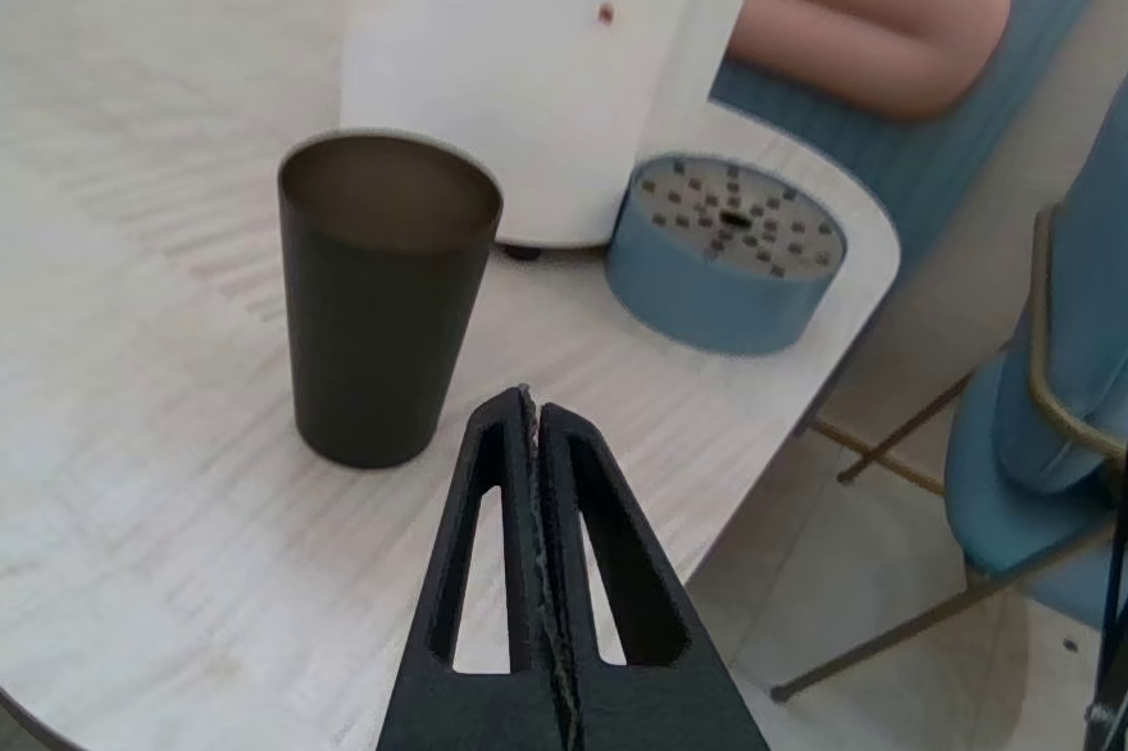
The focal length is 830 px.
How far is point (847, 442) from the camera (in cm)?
158.9
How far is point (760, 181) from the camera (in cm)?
50.6
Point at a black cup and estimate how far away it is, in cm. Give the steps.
Pixel: (392, 205)
Edges: (390, 133), (390, 465)
Size in the image = 465 - 133 = 332 px
Actual size ~ 13.6 cm
Depth = focal length * actual size / size in the image = 830 * 13.6 / 332 = 34.0 cm
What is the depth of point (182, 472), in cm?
35.2
